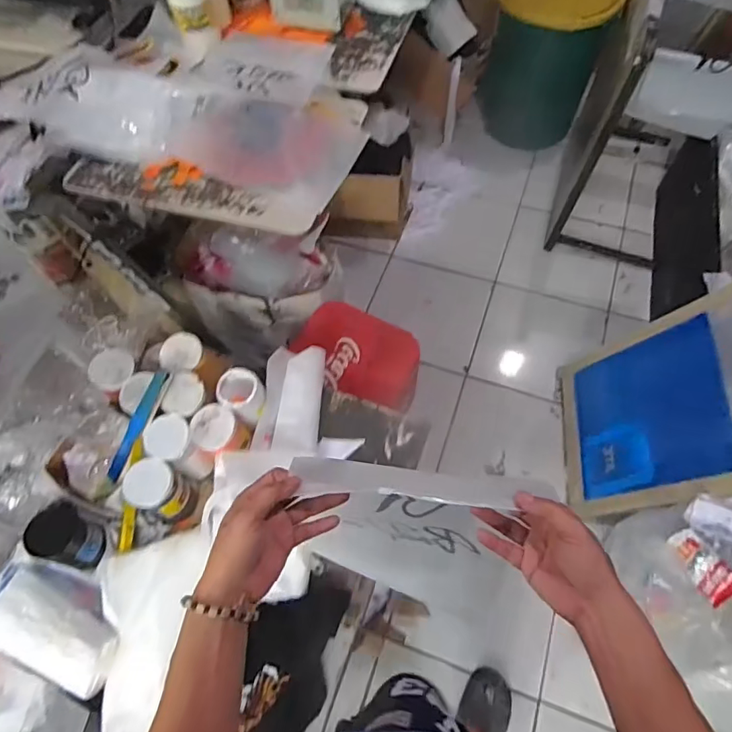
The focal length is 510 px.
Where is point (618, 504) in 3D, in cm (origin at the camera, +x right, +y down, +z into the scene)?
(63.4, 34.5, 126.8)

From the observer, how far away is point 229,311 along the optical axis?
1404 mm

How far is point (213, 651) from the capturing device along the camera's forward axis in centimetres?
45.0

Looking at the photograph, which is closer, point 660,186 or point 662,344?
point 662,344

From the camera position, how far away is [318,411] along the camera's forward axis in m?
1.198

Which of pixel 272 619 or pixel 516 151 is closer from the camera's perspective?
pixel 272 619

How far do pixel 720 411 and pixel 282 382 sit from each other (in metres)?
0.971

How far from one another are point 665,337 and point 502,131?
46.20 inches

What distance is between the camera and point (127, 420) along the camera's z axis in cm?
108.3

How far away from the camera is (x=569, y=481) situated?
1.441 m

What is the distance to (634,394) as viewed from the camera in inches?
51.39

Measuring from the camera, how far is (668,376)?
4.035ft

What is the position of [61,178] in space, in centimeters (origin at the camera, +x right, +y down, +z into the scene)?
(-62.2, -38.6, 103.7)

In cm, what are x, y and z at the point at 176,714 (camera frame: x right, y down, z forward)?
(-15.6, 28.7, 42.6)

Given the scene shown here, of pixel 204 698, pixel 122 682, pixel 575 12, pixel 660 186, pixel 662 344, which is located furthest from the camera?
pixel 660 186

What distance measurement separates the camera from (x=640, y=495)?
4.004 feet

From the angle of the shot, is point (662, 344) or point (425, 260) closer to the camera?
point (662, 344)

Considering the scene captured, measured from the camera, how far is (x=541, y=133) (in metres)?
2.013

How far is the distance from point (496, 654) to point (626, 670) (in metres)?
0.996

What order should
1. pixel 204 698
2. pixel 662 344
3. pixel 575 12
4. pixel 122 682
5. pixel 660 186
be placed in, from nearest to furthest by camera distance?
pixel 204 698 < pixel 122 682 < pixel 662 344 < pixel 575 12 < pixel 660 186

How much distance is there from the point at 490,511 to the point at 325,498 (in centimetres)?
17.9

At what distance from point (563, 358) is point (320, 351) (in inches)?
32.66

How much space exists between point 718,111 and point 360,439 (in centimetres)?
123.2
